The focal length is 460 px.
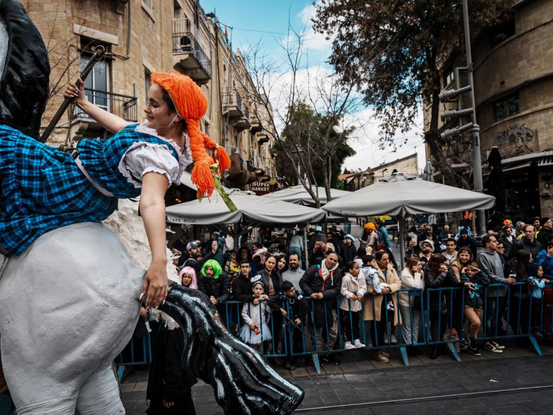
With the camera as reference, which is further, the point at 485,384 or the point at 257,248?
the point at 257,248

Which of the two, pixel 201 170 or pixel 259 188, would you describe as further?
pixel 259 188

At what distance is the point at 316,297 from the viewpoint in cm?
669

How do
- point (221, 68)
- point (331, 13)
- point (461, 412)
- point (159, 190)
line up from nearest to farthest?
point (159, 190) → point (461, 412) → point (331, 13) → point (221, 68)

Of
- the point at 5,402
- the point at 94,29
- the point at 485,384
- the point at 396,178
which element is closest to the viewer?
the point at 5,402

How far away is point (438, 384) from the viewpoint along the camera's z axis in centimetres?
567

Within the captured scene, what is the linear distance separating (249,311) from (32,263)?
16.3 feet

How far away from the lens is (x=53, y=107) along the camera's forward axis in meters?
11.7

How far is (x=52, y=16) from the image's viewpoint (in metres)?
12.3

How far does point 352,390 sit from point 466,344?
2.51 meters

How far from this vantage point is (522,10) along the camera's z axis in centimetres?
2215

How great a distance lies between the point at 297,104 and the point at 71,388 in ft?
41.1

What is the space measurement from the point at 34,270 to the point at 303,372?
17.0ft

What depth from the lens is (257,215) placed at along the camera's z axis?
8736 millimetres

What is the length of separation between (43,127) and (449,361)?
10.4 m

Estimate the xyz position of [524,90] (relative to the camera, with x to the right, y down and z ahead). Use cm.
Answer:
(1194, -563, 2252)

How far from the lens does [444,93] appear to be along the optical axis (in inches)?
409

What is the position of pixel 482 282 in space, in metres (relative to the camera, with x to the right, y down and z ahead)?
(3.12, 1.14, 7.08)

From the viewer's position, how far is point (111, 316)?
182cm

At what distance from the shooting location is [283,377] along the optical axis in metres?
2.00

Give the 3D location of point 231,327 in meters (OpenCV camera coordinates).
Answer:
(-0.66, 1.75, 6.74)

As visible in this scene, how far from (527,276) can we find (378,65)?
1050 cm

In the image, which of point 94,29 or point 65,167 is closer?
point 65,167
